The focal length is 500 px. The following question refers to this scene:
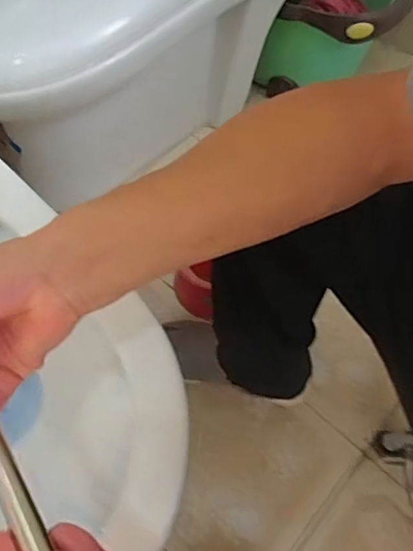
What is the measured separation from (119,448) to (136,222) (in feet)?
0.849

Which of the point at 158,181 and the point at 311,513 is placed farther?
the point at 311,513

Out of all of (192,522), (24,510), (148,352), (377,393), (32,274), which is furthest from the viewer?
(377,393)

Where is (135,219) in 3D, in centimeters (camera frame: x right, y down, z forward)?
(-4.6, -3.7, 30.9)

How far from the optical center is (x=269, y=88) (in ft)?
3.713

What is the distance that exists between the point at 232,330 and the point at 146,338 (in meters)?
0.269

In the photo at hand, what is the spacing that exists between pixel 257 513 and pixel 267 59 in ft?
2.796

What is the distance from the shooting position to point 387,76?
1.114ft

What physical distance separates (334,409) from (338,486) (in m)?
0.106

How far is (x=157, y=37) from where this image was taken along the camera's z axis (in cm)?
66.9

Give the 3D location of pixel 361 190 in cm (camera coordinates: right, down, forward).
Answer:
(10.3, -6.1, 36.2)

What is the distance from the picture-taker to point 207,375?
0.815 meters

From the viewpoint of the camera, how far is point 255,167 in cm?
32.4

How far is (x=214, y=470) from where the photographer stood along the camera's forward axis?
0.803 metres

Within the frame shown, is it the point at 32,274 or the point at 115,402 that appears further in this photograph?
the point at 115,402

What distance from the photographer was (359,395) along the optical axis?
87.2 cm

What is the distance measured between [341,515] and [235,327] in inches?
12.68

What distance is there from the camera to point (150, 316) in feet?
1.557

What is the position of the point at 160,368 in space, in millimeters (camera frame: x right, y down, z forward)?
(-45, 79, 451)

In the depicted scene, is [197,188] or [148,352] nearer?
[197,188]

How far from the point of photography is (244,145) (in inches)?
12.83

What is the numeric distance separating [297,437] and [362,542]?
148 mm

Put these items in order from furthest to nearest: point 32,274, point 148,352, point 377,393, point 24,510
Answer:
1. point 377,393
2. point 148,352
3. point 32,274
4. point 24,510
